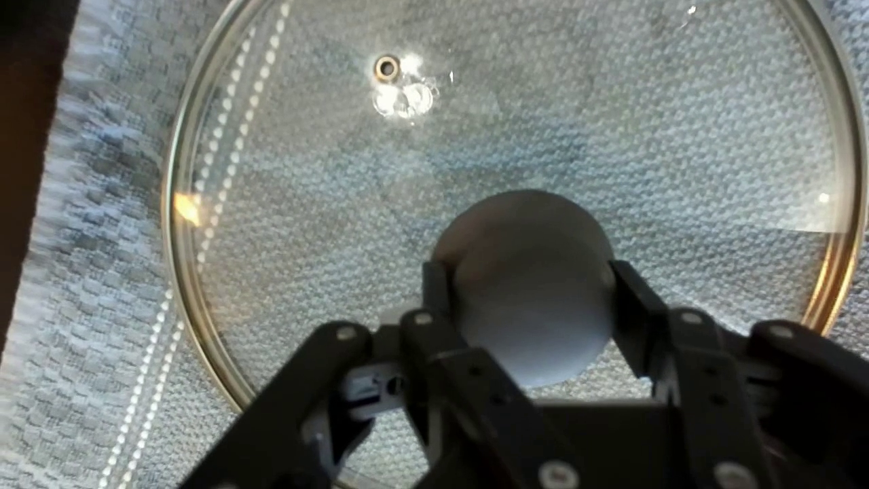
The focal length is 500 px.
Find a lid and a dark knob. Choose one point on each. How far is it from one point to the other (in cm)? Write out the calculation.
Lid: pixel (516, 142), depth: about 18.5 cm
Dark knob: pixel (535, 224), depth: about 15.3 cm
Offset in the image plane: about 3.2 cm
Depth offset = 18.5 - 15.3 = 3.2 cm
Distance = sqrt(offset in the image plane^2 + depth offset^2) = sqrt(3.2^2 + 3.2^2) = 4.5 cm
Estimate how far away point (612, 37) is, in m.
0.174
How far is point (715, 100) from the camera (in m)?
0.180
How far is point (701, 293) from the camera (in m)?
0.204
